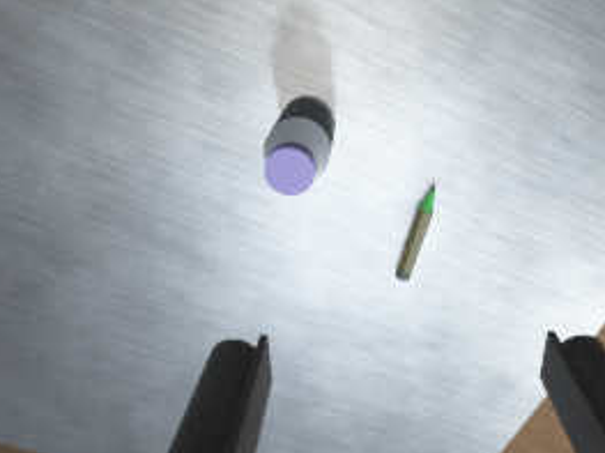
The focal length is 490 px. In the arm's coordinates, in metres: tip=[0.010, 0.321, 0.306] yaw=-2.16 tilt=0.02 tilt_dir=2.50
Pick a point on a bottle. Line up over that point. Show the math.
Bottle: pixel (297, 146)
Where the gripper would land: (375, 97)
Offset right in the picture ~ -0.049 m
Offset up in the picture ~ -0.006 m
Picture right, in the arm's axes = (cos(yaw), sin(yaw)) = (cos(-2.16), sin(-2.16)) = (-0.556, -0.831)
Picture up, in the arm's axes = (-sin(yaw), cos(yaw)) = (0.831, -0.556)
Move = offset right * picture right + offset up * picture up = -0.049 * (-0.556, -0.831) + (-0.006) * (0.831, -0.556) = (0.022, 0.044) m
New position = tip + move = (0.010, 0.321) + (0.022, 0.044) = (0.032, 0.365) m
Distance to move = sqrt(0.022**2 + 0.044**2) = 0.049 m
Lined up to begin with (within 0.02 m)? 0.049 >= 0.02, so no
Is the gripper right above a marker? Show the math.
Marker: pixel (415, 237)
Where the gripper would land: (375, 97)
Offset right in the picture ~ 0.035 m
Offset up in the picture ~ -0.119 m
Picture right, in the arm's axes = (cos(yaw), sin(yaw)) = (cos(-2.16), sin(-2.16)) = (-0.556, -0.831)
Picture up, in the arm's axes = (-sin(yaw), cos(yaw)) = (0.831, -0.556)
Move = offset right * picture right + offset up * picture up = 0.035 * (-0.556, -0.831) + (-0.119) * (0.831, -0.556) = (-0.118, 0.037) m
New position = tip + move = (0.010, 0.321) + (-0.118, 0.037) = (-0.108, 0.358) m
Distance to move = sqrt((-0.118)**2 + 0.037**2) = 0.124 m
Lined up (within 0.02 m)? 0.124 >= 0.02, so no
